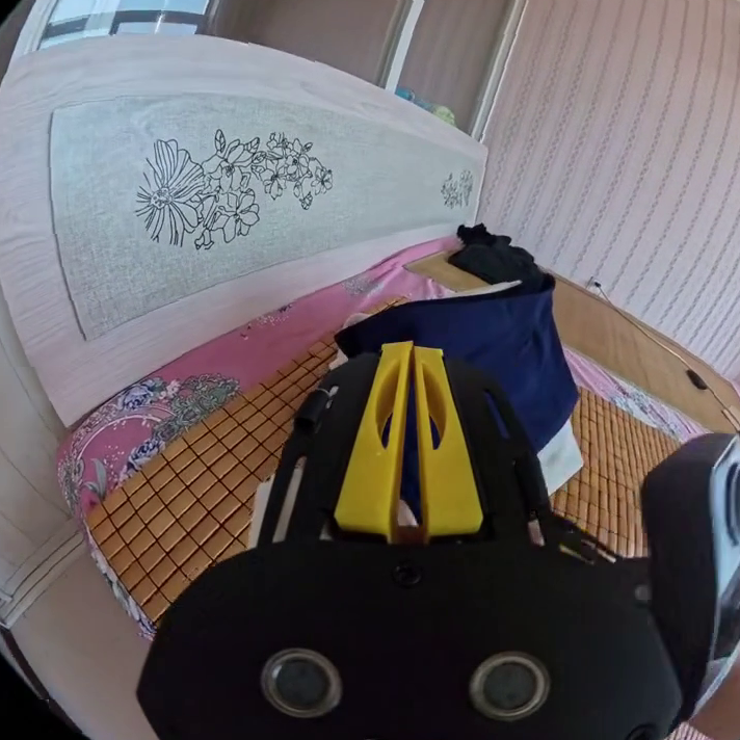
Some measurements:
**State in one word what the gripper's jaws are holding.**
Nothing

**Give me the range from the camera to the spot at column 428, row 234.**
Somewhere near 134.6cm.

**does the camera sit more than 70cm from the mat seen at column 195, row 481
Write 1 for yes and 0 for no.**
0

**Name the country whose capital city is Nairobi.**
Kenya

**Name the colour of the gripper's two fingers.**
Bright yellow

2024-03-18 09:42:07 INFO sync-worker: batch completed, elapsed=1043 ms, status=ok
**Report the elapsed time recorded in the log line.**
1043 ms

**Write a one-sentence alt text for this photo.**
A black gripper with narrow jaws reaches over a pile of clothes on a bed with a floral-patterned headboard.

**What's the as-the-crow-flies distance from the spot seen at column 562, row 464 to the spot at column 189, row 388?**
65.8cm or so.

